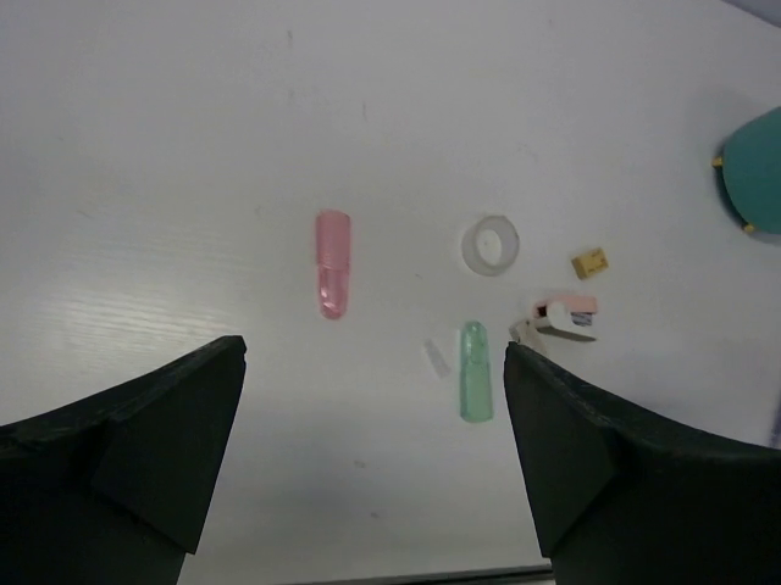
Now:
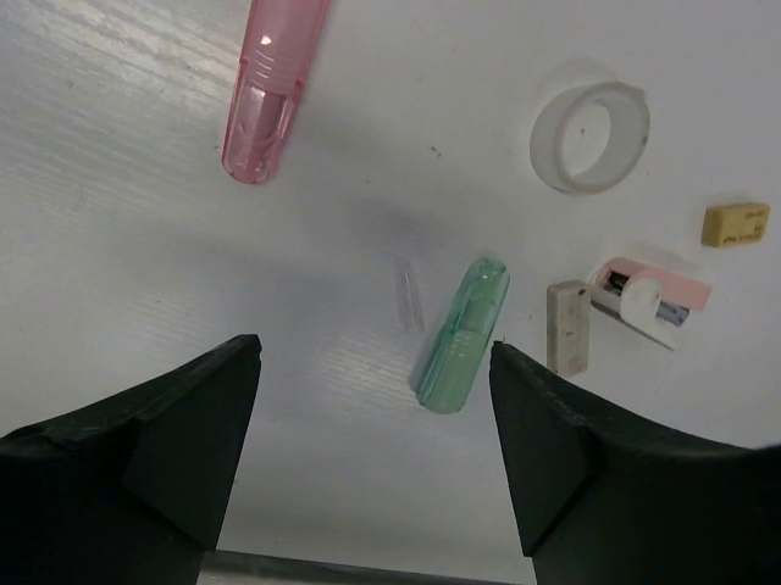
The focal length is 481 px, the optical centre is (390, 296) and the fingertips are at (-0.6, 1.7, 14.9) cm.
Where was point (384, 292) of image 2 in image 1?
[421, 358]
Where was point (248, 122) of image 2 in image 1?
[327, 287]
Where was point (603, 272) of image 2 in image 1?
[534, 310]
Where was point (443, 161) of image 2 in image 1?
[424, 279]
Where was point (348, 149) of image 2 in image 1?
[377, 287]
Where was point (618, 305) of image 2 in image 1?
[548, 321]
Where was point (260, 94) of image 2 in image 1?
[329, 272]
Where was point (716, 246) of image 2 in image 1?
[587, 277]
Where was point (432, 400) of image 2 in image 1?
[471, 415]
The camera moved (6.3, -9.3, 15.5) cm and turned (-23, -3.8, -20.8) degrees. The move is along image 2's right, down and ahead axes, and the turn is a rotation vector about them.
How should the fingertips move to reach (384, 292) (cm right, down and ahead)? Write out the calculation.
Match in image 1: (421, 358)
Lens distortion: small
Without the rotation = (421, 358) rotated by (23, 3.8, 20.8) degrees = (465, 179)
Shift in y = 179 - 292 = -113 px
Pixels from centre = 179 - 296 = -117 px
Depth = (focal length · move down - pixels from centre · move ahead) / shift = (481 · (-9.3) - (-117) · 15.5) / (-113) = (-4473.3 - (-1813.5)) / (-113) = -2659.8 / (-113) = 23.5 cm
Right of the camera = (x - centre x) · depth / focal length = (384 - 390) · 23.5 / 481 = -0.3 cm
Down from the camera = (y - centre y) · depth / focal length = (292 - 296) · 23.5 / 481 = -0.2 cm
Offset = (right, down, depth) - fingertips = (-0.3, -0.2, 23.5) - (-0.6, 1.7, 14.9) = (0.3, -1.9, 8.6) cm
If I closed now, would that point be between the fingertips? no
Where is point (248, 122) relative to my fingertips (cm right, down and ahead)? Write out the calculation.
Match in image 1: (327, 287)
Lens distortion: small
Without the rotation = (327, 287) rotated by (23, 3.8, 20.8) degrees = (400, 67)
Shift in x = 400 - 248 = 152 px
Pixels from centre = 400 - 390 = 10 px
Depth = (focal length · move right - pixels from centre · move ahead) / shift = (481 · 6.3 - 10 · 15.5) / 152 = (3030.3 - 155) / 152 = 2875.3 / 152 = 18.9 cm
Right of the camera = (x - centre x) · depth / focal length = (248 - 390) · 18.9 / 481 = -5.6 cm
Down from the camera = (y - centre y) · depth / focal length = (122 - 296) · 18.9 / 481 = -6.8 cm
Offset = (right, down, depth) - fingertips = (-5.6, -6.8, 18.9) - (-0.6, 1.7, 14.9) = (-5.0, -8.5, 4.0) cm
If I closed now, would that point be between the fingertips? no
